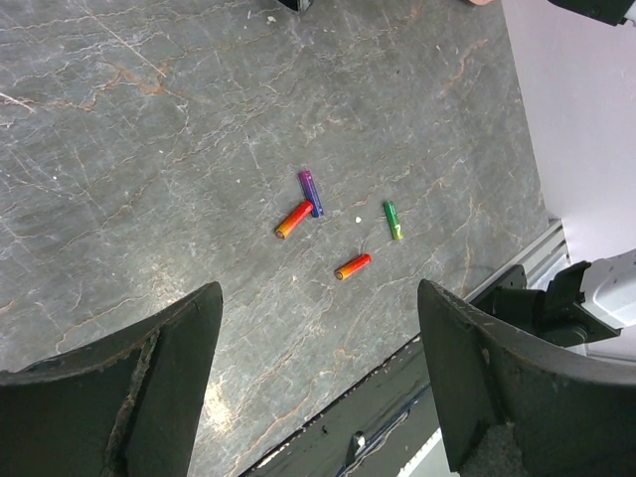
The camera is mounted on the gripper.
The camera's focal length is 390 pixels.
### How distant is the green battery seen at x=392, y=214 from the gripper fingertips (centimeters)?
28.8 cm

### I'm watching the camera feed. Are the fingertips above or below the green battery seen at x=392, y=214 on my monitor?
Below

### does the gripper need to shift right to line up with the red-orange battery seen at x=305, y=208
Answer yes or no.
No

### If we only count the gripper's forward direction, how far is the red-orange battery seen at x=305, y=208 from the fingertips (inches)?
6.5 in

